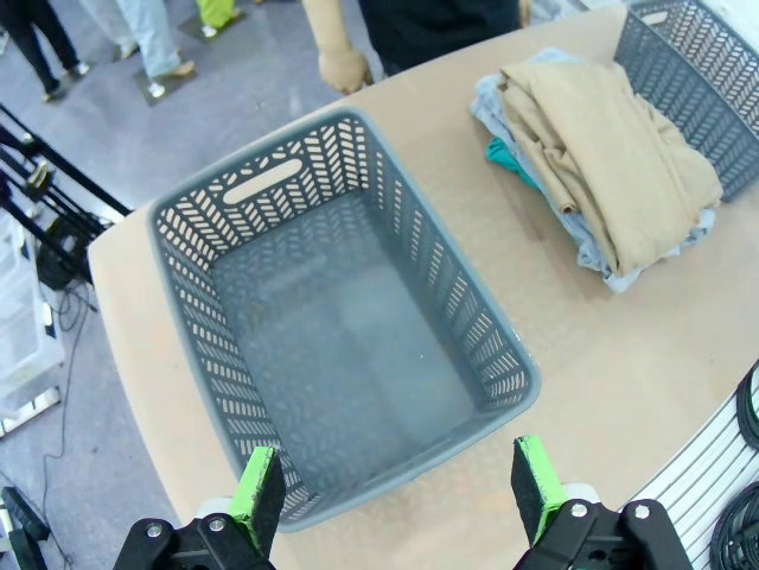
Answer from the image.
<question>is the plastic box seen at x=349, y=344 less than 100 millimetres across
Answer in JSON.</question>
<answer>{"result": false}</answer>
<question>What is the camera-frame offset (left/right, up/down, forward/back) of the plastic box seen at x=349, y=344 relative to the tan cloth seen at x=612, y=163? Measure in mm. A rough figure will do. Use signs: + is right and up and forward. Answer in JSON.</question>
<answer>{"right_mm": -255, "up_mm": -177, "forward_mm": 64}</answer>
